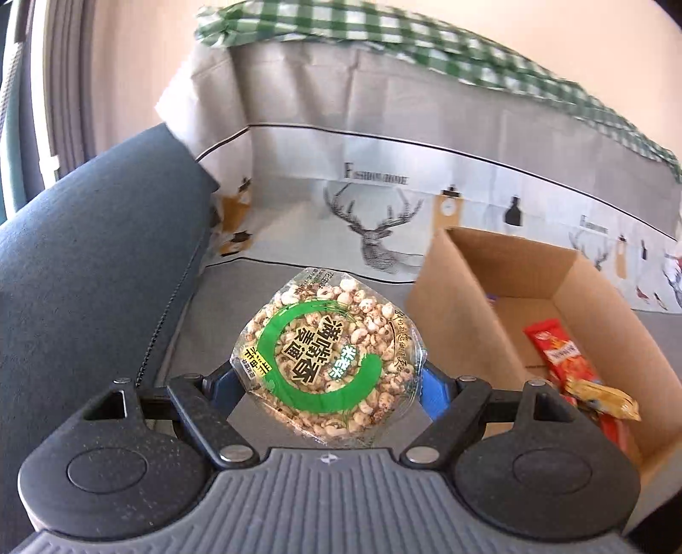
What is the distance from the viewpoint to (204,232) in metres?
0.445

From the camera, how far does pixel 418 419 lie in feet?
0.925

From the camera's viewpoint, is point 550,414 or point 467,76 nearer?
point 550,414

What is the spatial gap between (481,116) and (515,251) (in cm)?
32.6

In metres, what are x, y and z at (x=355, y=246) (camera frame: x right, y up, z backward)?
(0.040, 0.065, -0.534)

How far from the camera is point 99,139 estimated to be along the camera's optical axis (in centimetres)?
65.1

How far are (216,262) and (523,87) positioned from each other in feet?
2.300

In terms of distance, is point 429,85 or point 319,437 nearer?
point 319,437

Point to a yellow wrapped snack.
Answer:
(605,398)

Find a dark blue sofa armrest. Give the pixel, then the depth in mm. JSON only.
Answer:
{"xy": [85, 264], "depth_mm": 187}

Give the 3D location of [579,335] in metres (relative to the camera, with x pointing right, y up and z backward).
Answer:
(0.396, -0.080, -0.385)

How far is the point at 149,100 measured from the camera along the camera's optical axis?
0.613 m

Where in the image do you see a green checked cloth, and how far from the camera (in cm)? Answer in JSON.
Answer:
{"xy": [383, 30], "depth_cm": 42.7}

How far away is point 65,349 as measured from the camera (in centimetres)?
14.4

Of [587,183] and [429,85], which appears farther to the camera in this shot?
[587,183]

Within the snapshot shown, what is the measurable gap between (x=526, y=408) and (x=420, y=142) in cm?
57.1

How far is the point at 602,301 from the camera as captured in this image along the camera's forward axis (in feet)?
1.141

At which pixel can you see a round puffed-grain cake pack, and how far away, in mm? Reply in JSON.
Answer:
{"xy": [328, 353], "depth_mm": 133}

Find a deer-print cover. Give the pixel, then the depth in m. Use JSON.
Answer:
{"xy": [375, 204], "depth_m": 0.589}

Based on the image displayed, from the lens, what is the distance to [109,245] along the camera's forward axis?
0.708 ft

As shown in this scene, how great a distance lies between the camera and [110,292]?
201 millimetres

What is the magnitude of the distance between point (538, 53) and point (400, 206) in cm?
61.2

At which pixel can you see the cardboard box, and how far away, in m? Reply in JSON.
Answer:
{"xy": [451, 307], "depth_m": 0.312}
